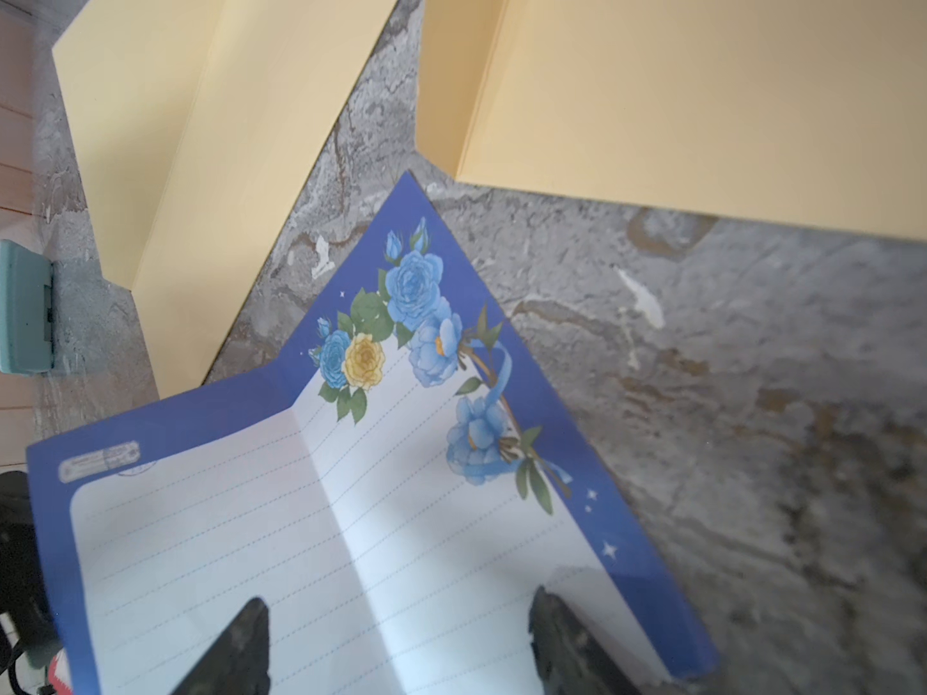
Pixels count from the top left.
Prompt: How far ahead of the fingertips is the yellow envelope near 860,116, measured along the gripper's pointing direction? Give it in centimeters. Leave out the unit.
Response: 1.5

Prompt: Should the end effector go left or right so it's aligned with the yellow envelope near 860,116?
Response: right

